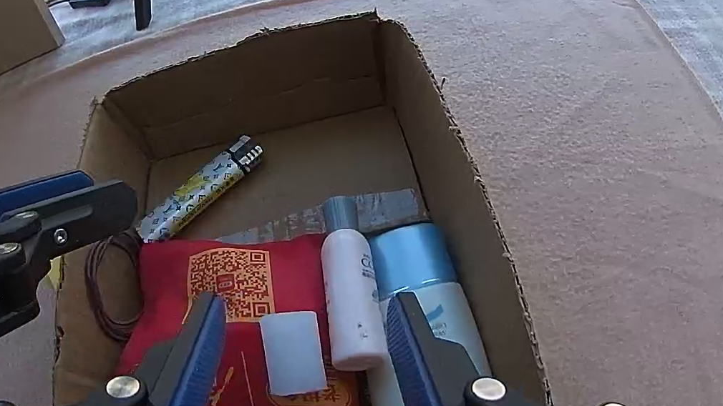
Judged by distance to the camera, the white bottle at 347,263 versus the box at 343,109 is closer.
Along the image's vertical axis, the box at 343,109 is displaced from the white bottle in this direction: up.
